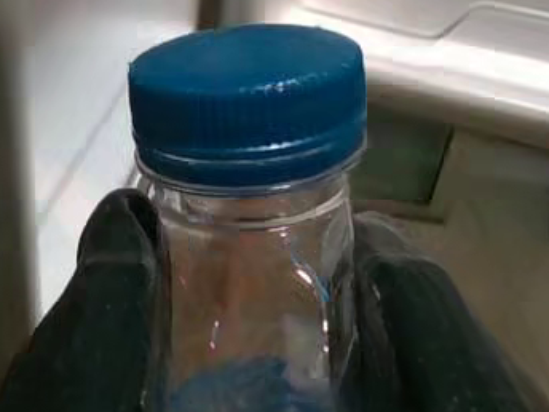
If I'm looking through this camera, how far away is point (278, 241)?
~81 millimeters
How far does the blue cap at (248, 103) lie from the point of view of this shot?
~72 millimeters
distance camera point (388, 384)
~71 millimeters
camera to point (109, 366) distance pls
~62 millimeters
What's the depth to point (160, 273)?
~81 millimeters
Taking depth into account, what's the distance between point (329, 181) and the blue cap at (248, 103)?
~15 millimeters
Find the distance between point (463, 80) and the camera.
~439 millimeters
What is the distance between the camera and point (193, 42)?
~90 millimeters
